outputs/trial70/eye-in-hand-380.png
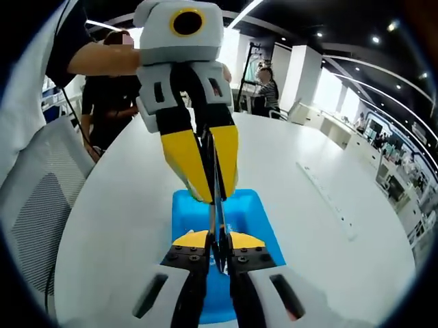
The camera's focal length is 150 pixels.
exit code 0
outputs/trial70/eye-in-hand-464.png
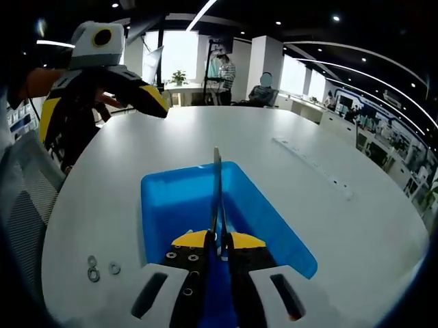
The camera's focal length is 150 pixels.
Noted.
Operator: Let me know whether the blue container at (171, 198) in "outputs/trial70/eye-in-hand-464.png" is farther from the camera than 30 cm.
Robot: no
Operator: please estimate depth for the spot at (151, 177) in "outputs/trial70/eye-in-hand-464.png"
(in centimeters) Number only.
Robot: 15.4
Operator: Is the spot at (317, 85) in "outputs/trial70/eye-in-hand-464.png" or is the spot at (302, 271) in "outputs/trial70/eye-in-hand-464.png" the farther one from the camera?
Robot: spot at (317, 85) in "outputs/trial70/eye-in-hand-464.png"
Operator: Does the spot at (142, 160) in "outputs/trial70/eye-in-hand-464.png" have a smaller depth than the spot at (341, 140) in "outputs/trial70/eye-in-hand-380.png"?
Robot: yes
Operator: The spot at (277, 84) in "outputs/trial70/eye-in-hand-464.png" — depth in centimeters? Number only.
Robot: 368.8
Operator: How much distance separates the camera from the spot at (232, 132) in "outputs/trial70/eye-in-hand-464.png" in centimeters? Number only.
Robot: 43.5
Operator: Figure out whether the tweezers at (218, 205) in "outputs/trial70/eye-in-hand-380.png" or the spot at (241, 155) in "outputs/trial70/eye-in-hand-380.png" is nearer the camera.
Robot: tweezers at (218, 205) in "outputs/trial70/eye-in-hand-380.png"
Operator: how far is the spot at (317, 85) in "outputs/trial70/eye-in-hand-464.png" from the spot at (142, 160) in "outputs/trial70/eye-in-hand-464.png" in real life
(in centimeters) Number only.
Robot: 669.0
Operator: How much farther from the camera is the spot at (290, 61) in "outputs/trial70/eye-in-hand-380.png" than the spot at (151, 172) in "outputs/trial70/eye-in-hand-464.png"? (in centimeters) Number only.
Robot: 288.1
